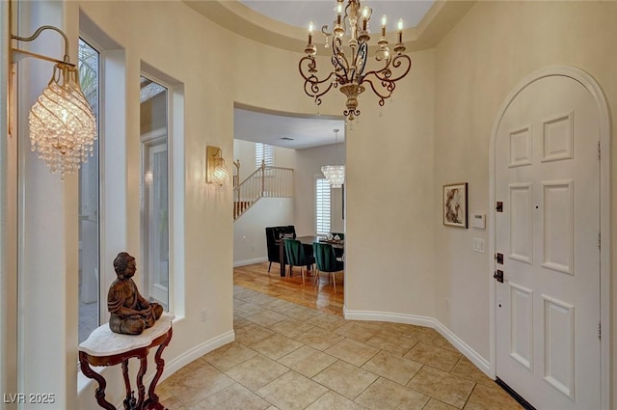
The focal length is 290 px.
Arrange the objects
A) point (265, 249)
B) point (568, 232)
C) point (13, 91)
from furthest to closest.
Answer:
point (265, 249) → point (568, 232) → point (13, 91)

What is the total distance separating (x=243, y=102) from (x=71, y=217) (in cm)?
234

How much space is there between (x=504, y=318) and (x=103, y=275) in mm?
3253

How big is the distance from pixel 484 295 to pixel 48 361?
129 inches

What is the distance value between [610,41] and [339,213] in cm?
681

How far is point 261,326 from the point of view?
12.7 ft

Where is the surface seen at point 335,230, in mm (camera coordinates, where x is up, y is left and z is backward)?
(-717, -785, -8430)

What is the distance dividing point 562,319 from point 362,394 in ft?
5.19

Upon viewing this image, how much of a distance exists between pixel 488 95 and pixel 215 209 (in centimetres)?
296

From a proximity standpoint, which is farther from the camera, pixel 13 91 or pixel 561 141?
pixel 561 141

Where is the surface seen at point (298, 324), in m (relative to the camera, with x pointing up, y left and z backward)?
(-1.59, 0.13, -3.92)

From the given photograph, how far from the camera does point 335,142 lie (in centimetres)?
824

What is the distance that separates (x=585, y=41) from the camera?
186cm

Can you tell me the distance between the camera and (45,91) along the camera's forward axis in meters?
1.31

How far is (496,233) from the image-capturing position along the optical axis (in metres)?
2.64

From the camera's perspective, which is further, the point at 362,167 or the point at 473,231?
the point at 362,167

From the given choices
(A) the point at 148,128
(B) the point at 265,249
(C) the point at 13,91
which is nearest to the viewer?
(C) the point at 13,91

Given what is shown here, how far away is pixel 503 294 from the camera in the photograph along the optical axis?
2.56m

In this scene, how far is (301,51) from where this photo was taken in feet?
12.6

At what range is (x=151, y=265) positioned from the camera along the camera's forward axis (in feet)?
9.41

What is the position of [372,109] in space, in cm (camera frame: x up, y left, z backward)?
(127, -86, -394)

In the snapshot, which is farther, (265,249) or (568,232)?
(265,249)

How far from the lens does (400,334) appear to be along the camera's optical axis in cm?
358
